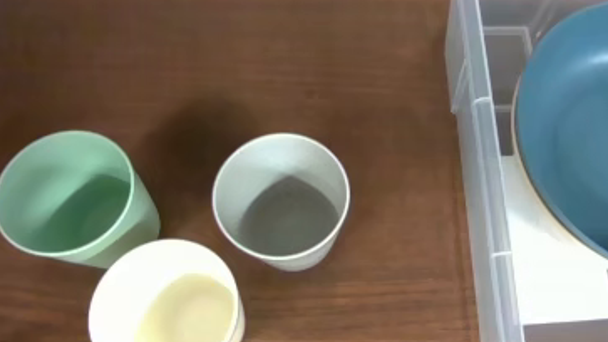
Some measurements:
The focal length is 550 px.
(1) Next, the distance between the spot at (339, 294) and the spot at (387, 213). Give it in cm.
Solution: approximately 6.8 cm
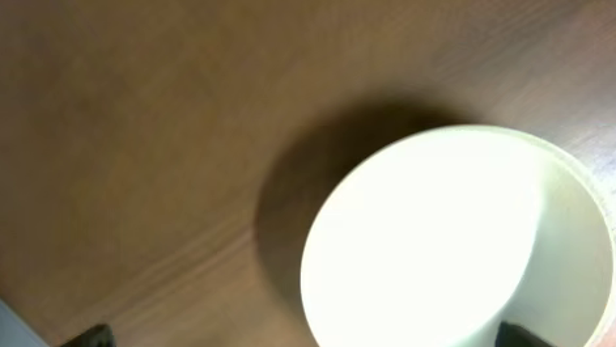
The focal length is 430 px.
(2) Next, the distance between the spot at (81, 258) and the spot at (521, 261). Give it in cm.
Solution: approximately 34.7 cm
